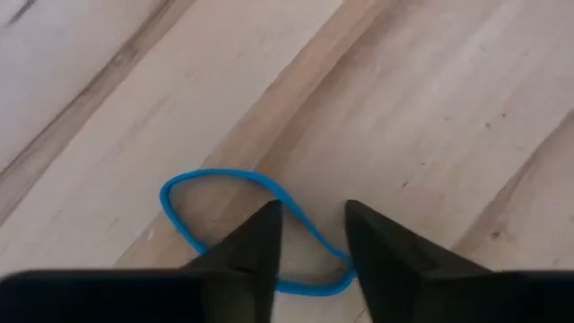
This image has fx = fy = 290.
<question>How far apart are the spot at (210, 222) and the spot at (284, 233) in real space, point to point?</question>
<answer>2.7 centimeters.</answer>
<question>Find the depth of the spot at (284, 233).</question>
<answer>10.4 centimeters.</answer>
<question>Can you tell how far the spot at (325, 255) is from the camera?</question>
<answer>10.4 centimeters.</answer>
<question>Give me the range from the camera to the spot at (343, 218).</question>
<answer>10.3 centimeters.</answer>
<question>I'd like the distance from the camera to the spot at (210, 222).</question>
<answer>10.4 centimeters.</answer>
